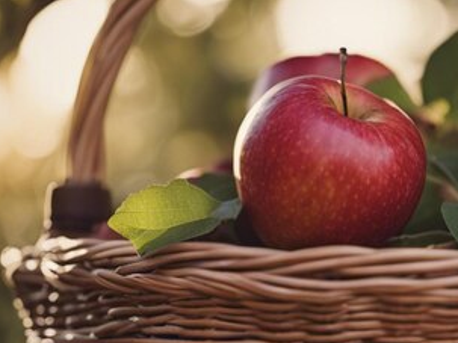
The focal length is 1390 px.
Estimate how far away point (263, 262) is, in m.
0.532
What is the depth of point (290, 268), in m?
0.530
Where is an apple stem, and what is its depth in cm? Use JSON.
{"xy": [343, 82], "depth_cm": 60.2}
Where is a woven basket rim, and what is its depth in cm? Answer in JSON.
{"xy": [395, 274], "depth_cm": 53.1}
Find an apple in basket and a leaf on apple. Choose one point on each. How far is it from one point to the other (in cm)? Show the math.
Apple in basket: pixel (327, 163), depth ~ 57.5 cm
Leaf on apple: pixel (171, 215), depth ~ 56.2 cm
Difference across the image ~ 6.5 cm
Depth difference = 57.5 - 56.2 = 1.3 cm
Distance = sqrt(difference across the image**2 + depth difference**2) = sqrt(6.5**2 + 1.3**2) = 6.6 cm
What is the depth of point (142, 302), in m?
0.561
